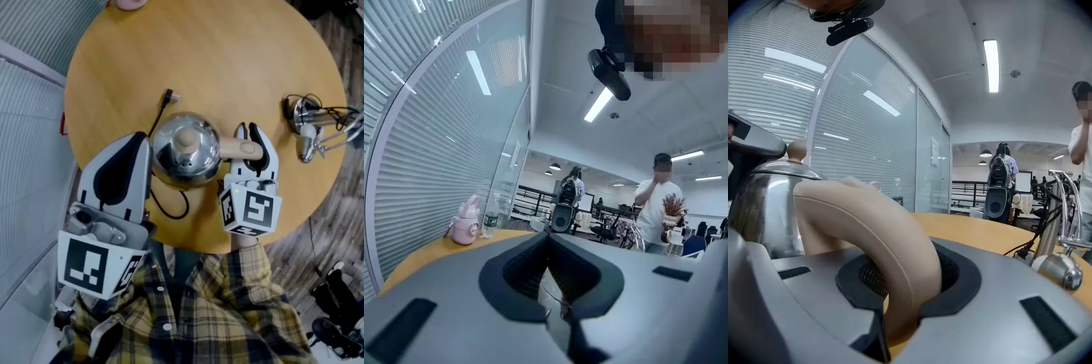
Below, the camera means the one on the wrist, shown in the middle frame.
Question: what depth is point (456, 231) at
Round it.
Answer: 0.4 metres

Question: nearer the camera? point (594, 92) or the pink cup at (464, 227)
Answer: the pink cup at (464, 227)

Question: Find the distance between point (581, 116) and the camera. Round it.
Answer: 3.4 metres

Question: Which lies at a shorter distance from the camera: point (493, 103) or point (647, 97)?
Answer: point (493, 103)

